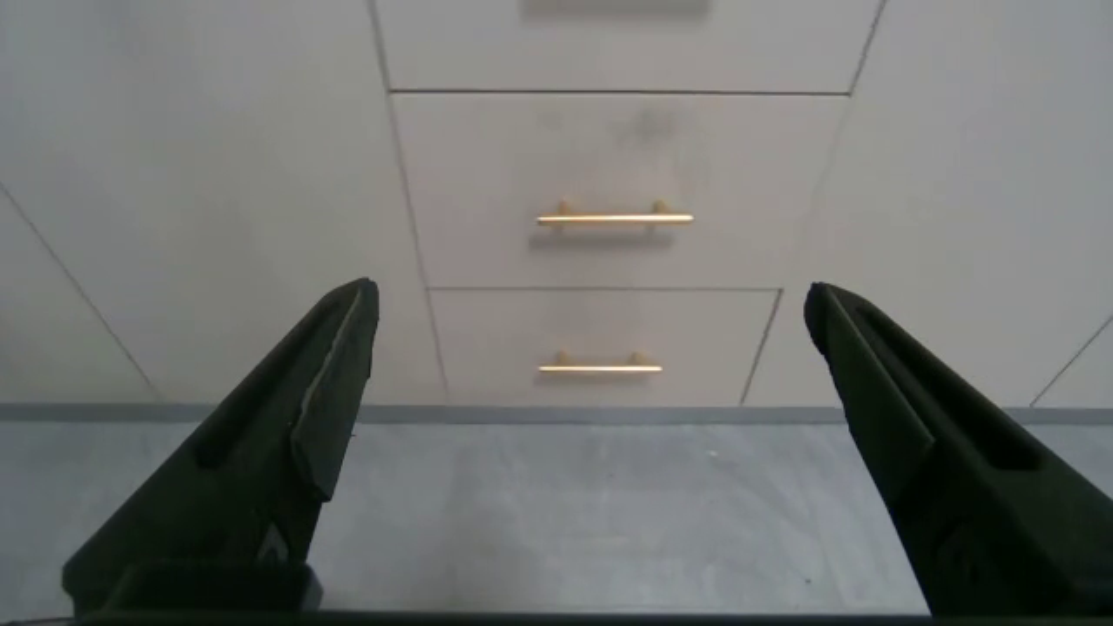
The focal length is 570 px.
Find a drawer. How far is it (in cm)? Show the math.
Position in the image: (693, 331)
Endpoints: (440, 348), (757, 348)
Apparent size = 757 - 440 = 317 px
True size ≈ 39.8 cm
Depth = focal length · true size / apparent size = 570 · 39.8 / 317 = 71.6 cm
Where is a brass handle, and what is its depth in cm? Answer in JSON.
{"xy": [639, 366], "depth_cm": 74.4}
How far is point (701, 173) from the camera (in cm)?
54.0
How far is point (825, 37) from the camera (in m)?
0.454
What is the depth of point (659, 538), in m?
0.761
